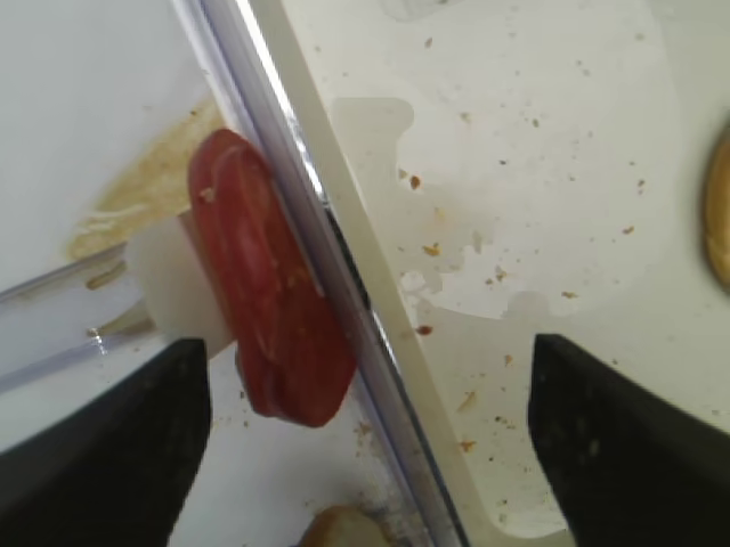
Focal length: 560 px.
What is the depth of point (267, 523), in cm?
22.3
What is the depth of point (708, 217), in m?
0.190
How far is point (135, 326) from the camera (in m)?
0.205
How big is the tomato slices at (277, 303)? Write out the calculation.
Actual span: about 9.1 cm
Opposite edges: (220, 129), (317, 426)
Span in the image = sqrt((317 - 220)^2 + (426 - 129)^2) = 312 px
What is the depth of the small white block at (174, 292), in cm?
15.6
